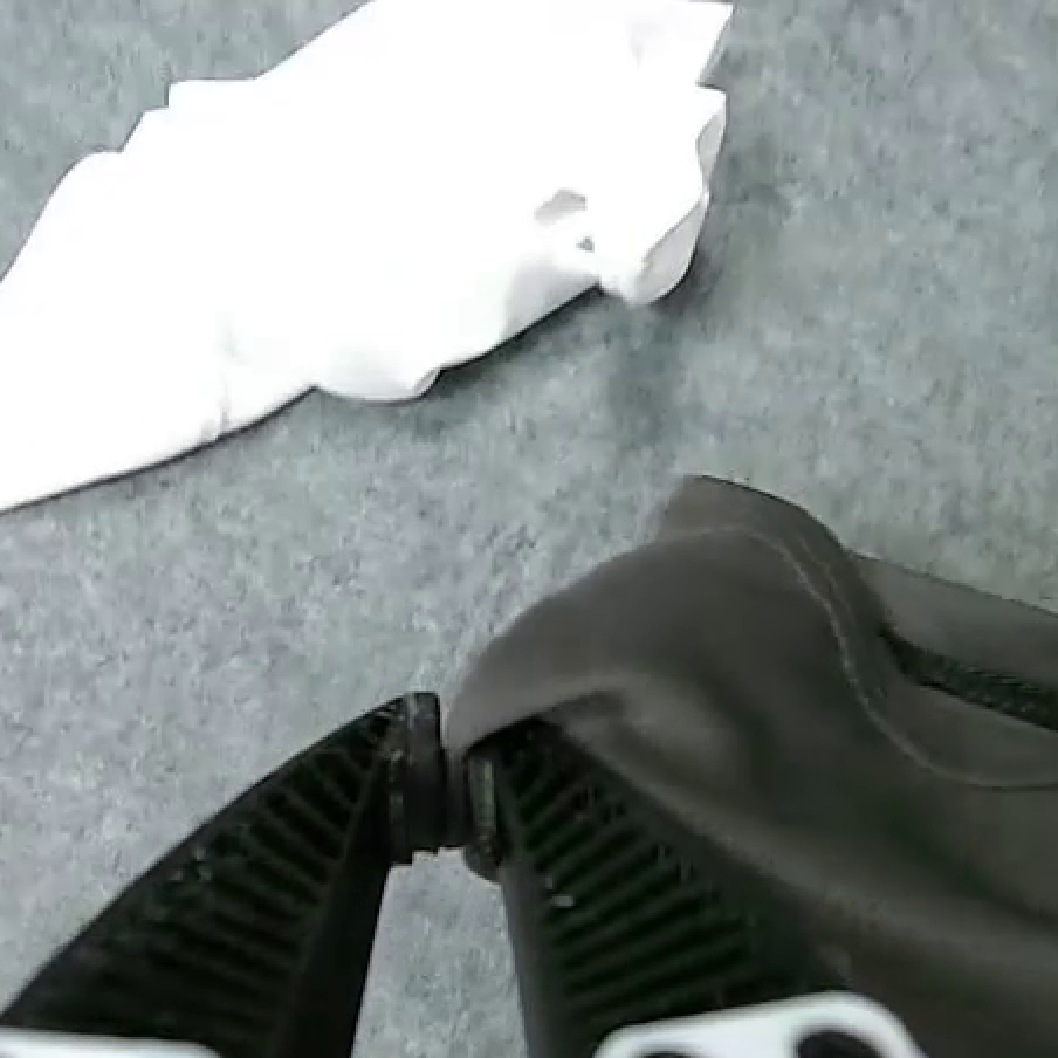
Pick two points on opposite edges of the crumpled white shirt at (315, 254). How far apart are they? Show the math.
Physical size ≈ 10.4 cm
Edge pixels: (245, 79), (374, 398)
Apparent size = √((374 - 245)² + (398 - 79)²) = 344 px
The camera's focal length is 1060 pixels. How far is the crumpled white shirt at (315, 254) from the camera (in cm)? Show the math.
Depth = focal length × physical size / apparent size = 1060 × 10.4 / 344 = 32.0 cm
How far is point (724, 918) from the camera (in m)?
0.09
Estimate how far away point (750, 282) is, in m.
0.32
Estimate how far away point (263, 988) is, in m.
0.09
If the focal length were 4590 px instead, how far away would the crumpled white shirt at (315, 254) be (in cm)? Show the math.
Depth = focal length × physical size / apparent size = 4590 × 10.4 / 344 = 138.8 cm
